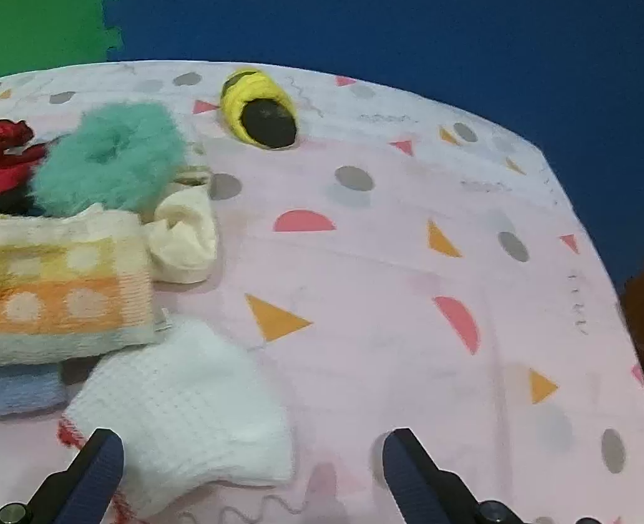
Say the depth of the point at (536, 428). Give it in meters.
0.185 meters
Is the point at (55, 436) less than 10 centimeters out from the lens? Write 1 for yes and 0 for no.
0
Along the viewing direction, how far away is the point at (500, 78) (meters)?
0.417 meters
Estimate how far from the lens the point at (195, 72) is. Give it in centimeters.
38.0 centimeters
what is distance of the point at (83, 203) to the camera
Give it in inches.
6.4 inches
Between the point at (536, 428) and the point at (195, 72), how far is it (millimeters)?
446 millimeters
